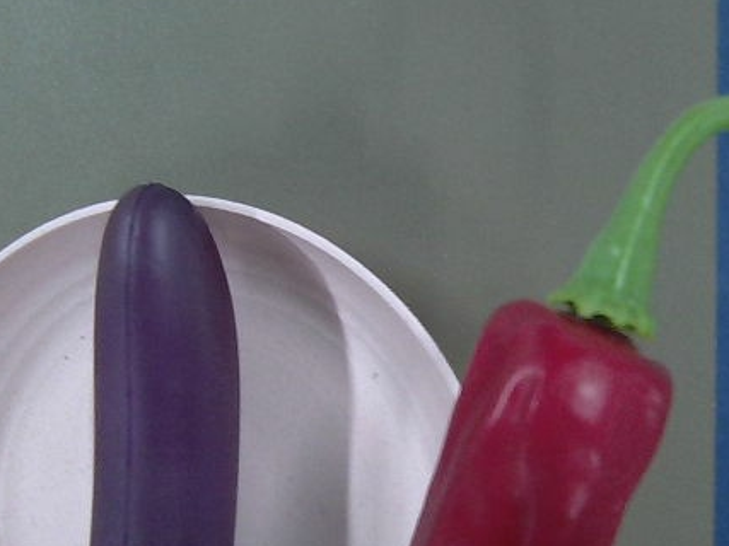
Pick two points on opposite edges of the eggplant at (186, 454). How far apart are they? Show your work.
Real size ≈ 3.8 cm
Edges: (94, 450), (237, 457)
Size in the image = √((237 − 94)² + (457 − 450)²) = 143 px
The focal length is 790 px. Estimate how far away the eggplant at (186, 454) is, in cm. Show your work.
Distance from the camera = focal length × real size / size in the image = 790 × 3.8 / 143 = 21.0 cm
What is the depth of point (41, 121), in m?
0.28
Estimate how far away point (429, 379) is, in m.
0.23
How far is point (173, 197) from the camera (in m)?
0.22
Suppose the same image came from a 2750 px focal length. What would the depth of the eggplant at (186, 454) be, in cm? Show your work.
Distance from the camera = focal length × real size / size in the image = 2750 × 3.8 / 143 = 73.1 cm
